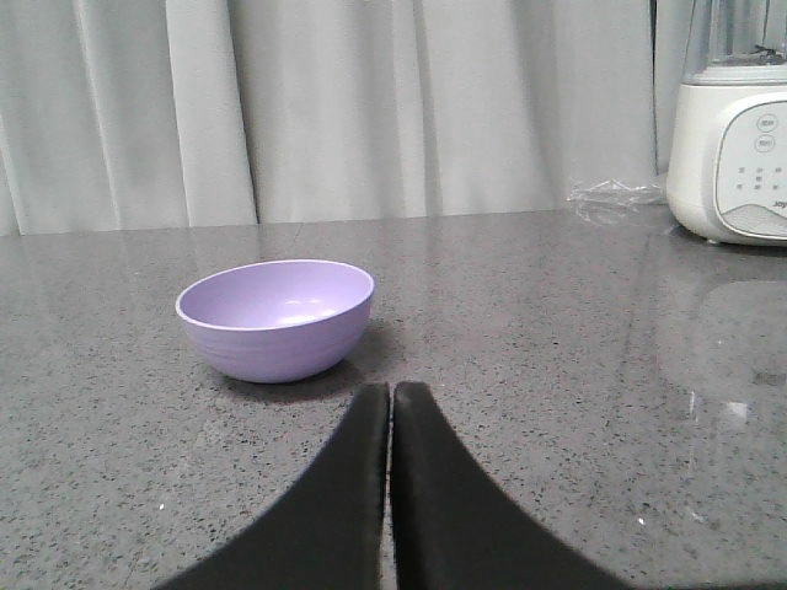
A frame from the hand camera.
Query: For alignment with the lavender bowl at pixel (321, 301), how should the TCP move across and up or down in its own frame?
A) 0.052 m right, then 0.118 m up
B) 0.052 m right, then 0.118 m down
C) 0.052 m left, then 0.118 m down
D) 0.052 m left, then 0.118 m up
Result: C
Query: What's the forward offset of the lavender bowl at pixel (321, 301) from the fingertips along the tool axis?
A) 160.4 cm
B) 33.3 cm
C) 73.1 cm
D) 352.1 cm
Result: B
